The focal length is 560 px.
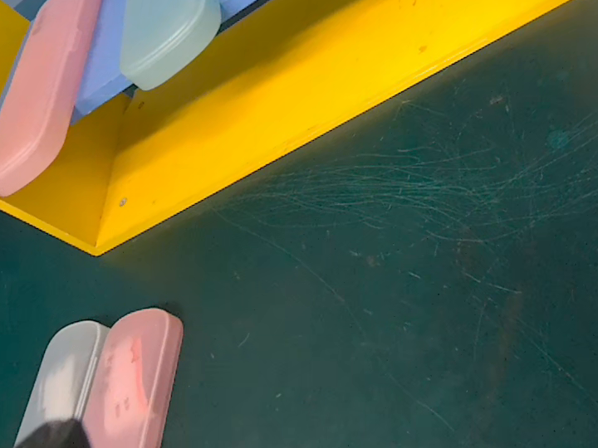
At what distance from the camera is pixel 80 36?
0.463 meters

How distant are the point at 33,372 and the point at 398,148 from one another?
40.9 cm

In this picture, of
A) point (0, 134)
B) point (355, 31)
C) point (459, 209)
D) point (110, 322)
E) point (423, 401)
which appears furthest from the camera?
point (110, 322)

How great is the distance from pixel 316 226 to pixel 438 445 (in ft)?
0.572

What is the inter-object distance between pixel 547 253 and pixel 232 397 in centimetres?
23.4

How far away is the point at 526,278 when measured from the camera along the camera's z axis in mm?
321

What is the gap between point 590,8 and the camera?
1.195ft

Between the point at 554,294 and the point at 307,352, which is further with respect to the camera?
the point at 307,352

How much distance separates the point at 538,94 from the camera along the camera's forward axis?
0.363 m

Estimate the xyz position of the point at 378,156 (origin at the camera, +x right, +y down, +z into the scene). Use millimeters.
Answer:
(63, -51, 427)

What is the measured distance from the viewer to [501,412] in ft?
0.995

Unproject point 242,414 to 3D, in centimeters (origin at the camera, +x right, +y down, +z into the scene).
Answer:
(-3.6, 11.7, 40.5)

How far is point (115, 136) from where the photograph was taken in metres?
0.654

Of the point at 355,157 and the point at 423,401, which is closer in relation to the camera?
the point at 423,401

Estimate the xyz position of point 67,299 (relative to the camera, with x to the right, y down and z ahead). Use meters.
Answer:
(-0.230, 0.066, 0.597)

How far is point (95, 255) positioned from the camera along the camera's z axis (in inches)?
23.45

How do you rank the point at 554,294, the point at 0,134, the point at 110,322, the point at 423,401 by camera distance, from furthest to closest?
the point at 110,322
the point at 0,134
the point at 423,401
the point at 554,294

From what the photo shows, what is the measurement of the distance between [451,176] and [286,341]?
0.518ft

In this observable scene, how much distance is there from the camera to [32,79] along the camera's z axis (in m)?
0.459

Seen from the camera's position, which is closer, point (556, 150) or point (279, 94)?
point (556, 150)

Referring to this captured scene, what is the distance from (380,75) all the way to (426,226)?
13.9cm

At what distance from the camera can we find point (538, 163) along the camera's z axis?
0.344 m

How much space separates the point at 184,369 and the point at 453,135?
0.867 ft
